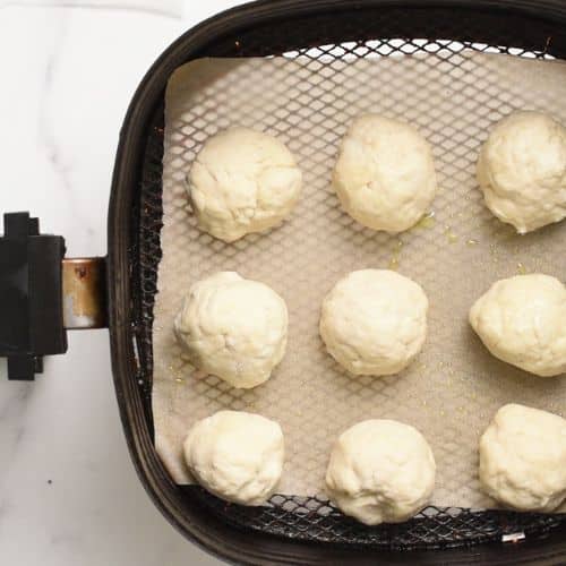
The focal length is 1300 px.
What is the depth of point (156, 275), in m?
0.560
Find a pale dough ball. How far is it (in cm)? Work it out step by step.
Position in the image: (233, 328)
Edges: (193, 285), (272, 369)
Size in the image = sqrt((272 - 193)^2 + (369 - 285)^2) = 115 px
True size: about 4.8 cm
Depth = focal length * true size / size in the image = 1300 * 4.8 / 115 = 54.3 cm
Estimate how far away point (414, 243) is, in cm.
56.7
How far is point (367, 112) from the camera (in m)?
0.562
